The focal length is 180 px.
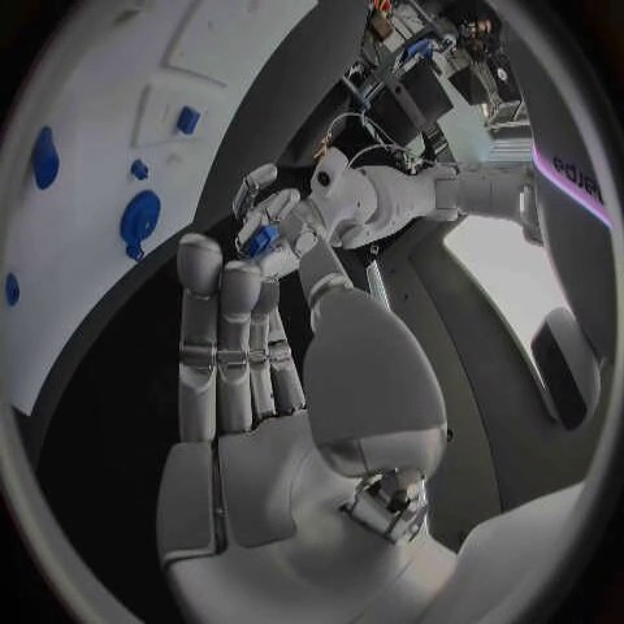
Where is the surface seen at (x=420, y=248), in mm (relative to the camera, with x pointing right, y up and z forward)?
(1642, 720, 2177)

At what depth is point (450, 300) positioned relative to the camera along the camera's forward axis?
1606mm

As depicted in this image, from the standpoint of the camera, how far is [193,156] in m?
0.181

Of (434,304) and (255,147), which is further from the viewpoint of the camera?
(434,304)

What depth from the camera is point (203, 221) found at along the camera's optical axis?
0.369 metres

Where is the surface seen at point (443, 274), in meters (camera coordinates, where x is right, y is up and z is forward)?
(1.688, 0.355, 1.765)

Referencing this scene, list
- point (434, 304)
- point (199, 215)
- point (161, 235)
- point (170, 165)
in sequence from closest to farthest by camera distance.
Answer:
point (170, 165) → point (161, 235) → point (199, 215) → point (434, 304)

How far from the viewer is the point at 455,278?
1618 mm

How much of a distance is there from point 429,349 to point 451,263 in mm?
927

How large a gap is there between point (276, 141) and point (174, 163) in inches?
14.91

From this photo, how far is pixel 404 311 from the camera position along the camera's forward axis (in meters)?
2.082

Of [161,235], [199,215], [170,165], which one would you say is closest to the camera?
[170,165]

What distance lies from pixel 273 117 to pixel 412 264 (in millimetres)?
2496

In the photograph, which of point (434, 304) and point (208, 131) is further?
point (434, 304)

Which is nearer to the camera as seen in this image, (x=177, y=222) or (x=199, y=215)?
(x=177, y=222)

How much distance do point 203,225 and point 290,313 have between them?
0.813 m

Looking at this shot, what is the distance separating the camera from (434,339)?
1.631 m

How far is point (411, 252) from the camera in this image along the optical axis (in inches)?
90.63

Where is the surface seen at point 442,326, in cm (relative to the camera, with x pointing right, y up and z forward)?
(150.2, -14.4, 160.5)

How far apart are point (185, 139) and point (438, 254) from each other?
2.629m

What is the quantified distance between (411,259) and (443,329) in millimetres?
1025

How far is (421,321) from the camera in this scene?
1.835 metres

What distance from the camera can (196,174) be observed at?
0.721 feet
